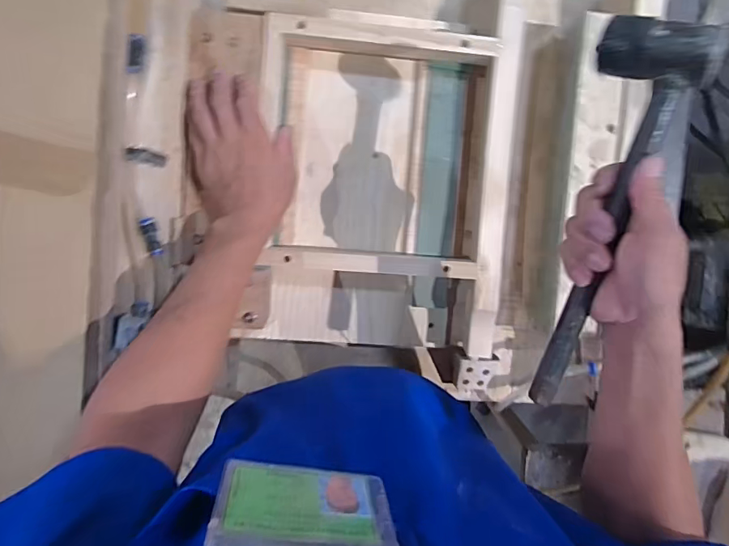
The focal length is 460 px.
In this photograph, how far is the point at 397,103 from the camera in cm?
58.6

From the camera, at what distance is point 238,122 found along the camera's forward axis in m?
0.484

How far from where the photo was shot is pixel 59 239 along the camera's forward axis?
1.426 feet

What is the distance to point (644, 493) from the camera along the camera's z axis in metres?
0.381

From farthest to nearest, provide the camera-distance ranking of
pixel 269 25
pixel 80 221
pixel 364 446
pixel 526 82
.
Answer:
pixel 526 82 → pixel 269 25 → pixel 80 221 → pixel 364 446

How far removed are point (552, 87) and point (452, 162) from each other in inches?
7.15

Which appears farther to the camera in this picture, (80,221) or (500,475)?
(80,221)

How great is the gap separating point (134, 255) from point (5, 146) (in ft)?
0.502

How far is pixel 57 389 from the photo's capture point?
448mm

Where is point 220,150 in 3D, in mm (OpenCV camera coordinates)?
(-151, -132, 489)

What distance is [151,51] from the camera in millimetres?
491

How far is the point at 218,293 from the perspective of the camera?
0.455 metres

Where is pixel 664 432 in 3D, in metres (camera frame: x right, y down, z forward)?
(0.244, 0.128, 0.374)

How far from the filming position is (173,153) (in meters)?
0.514

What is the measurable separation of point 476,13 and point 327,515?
0.592 meters

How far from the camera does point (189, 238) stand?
0.531m

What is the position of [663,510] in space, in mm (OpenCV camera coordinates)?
(241, 190, 376)

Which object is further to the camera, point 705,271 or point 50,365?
point 705,271

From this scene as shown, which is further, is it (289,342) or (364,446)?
(289,342)

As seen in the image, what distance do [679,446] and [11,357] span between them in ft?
1.915

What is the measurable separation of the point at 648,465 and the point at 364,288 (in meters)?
0.356

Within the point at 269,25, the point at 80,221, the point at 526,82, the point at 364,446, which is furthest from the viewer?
the point at 526,82

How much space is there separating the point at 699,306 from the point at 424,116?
0.421m
